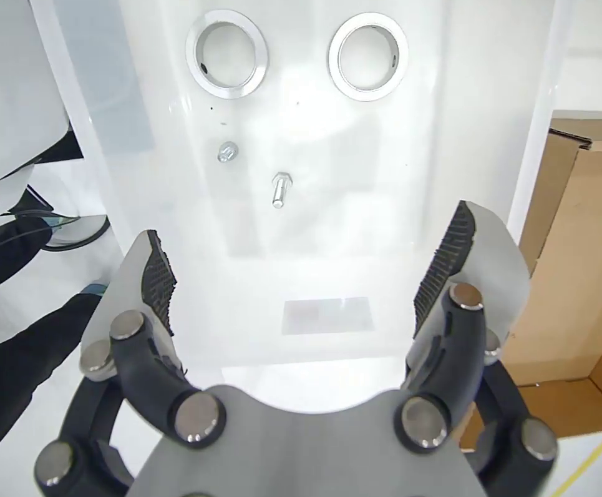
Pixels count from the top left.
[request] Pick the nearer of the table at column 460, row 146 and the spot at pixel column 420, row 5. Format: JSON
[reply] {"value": "spot at pixel column 420, row 5"}
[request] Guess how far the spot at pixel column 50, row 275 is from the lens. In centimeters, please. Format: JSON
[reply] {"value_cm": 115}
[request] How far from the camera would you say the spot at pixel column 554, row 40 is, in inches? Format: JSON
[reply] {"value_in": 4}
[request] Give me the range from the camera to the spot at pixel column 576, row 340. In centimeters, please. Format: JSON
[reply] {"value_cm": 32}
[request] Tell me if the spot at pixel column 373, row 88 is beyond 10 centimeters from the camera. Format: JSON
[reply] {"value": true}
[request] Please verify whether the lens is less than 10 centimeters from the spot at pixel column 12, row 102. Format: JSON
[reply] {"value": false}
